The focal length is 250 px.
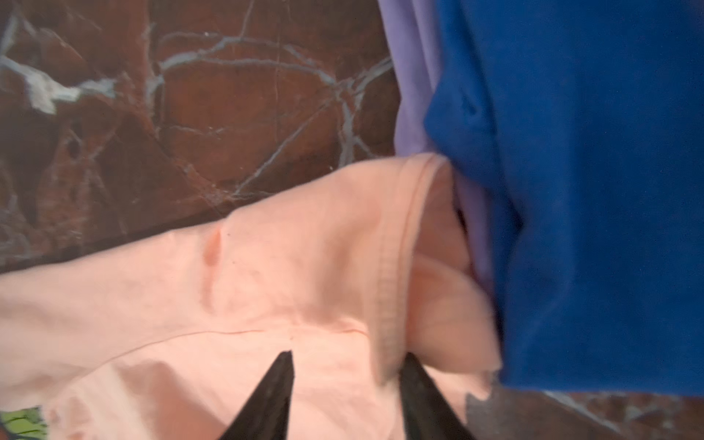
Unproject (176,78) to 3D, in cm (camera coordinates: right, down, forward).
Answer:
(-8.3, -6.7, 12.3)

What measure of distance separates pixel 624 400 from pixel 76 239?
0.953 feet

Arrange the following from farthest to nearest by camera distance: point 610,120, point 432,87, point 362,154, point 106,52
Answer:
point 106,52
point 362,154
point 432,87
point 610,120

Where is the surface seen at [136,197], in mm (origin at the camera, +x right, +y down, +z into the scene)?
(-116, -13, 139)

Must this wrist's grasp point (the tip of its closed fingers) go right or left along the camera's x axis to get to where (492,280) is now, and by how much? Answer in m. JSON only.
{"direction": "right", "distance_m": 0.055}

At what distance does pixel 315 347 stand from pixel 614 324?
4.10 inches

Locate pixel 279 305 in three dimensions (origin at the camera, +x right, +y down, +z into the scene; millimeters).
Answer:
(-27, 33, 106)

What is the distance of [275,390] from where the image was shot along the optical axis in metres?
0.073

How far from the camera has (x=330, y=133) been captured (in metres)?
0.110

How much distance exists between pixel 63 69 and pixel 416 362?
0.224 meters

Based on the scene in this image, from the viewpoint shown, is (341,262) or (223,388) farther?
(223,388)

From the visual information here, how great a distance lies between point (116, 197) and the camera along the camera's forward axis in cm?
14.2

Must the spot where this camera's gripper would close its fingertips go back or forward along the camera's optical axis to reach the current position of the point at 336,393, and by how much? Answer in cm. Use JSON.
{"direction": "forward", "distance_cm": 2.3}

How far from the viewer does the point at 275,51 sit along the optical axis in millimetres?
110

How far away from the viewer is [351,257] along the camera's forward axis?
89 millimetres

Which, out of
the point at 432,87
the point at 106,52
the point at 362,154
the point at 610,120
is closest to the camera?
the point at 610,120

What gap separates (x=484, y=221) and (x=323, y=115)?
0.076 metres

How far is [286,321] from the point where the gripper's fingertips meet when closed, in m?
0.030

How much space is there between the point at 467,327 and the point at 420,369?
2.1cm

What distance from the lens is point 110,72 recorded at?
0.131 metres

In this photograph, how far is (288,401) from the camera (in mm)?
87

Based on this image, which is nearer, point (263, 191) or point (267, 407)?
point (267, 407)

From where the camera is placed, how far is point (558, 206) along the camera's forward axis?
0.205 feet

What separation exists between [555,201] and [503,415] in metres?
0.101

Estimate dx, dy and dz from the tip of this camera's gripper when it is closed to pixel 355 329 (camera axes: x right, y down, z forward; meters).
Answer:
(0.006, -0.008, 0.009)

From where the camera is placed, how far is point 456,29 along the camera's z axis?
0.061m

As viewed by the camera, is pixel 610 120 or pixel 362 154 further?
pixel 362 154
